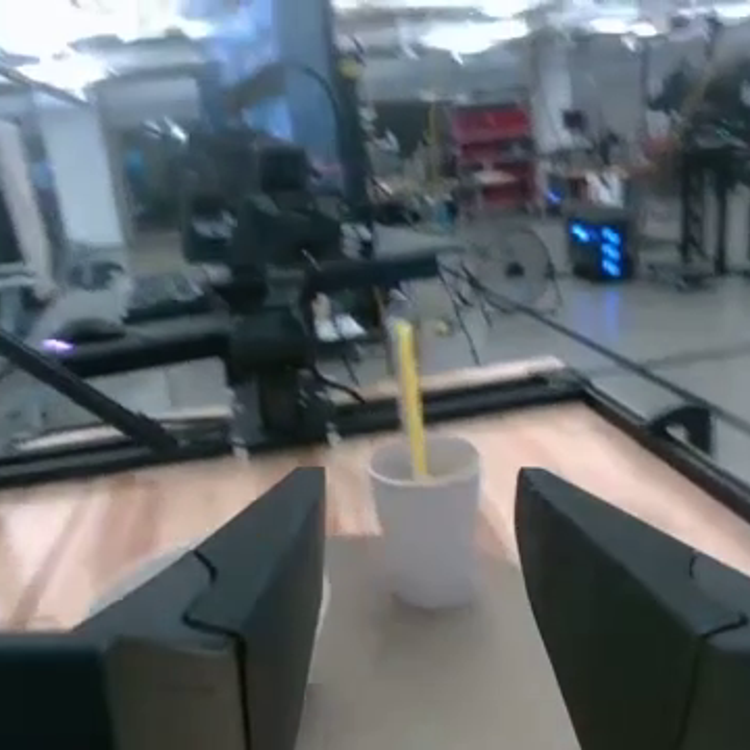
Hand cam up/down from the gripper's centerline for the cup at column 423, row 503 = Down.
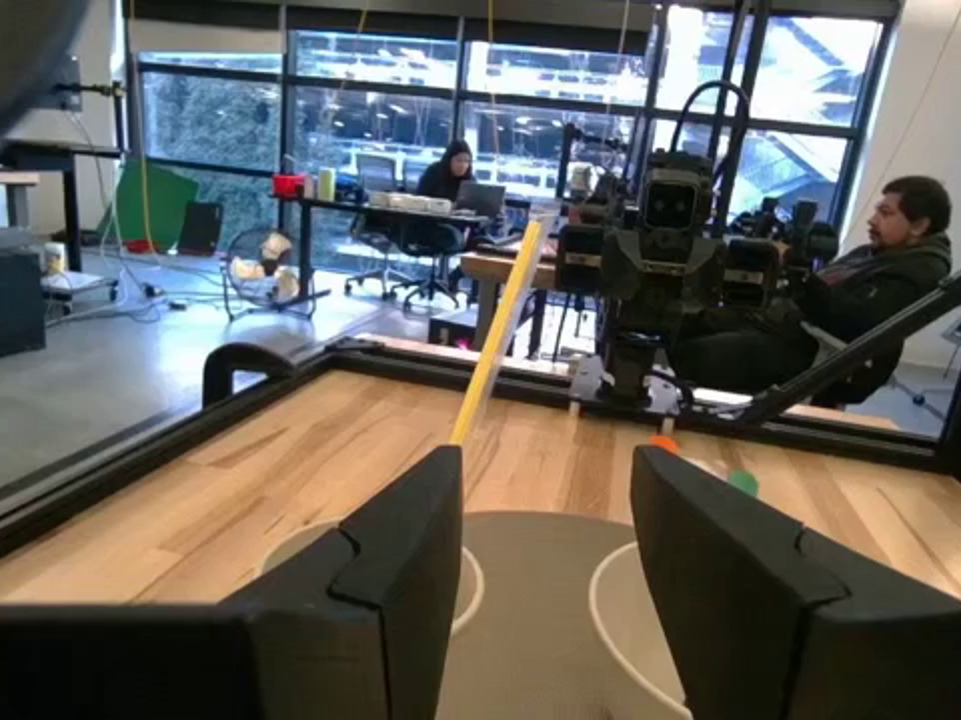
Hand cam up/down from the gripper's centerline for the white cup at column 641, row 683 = Down.
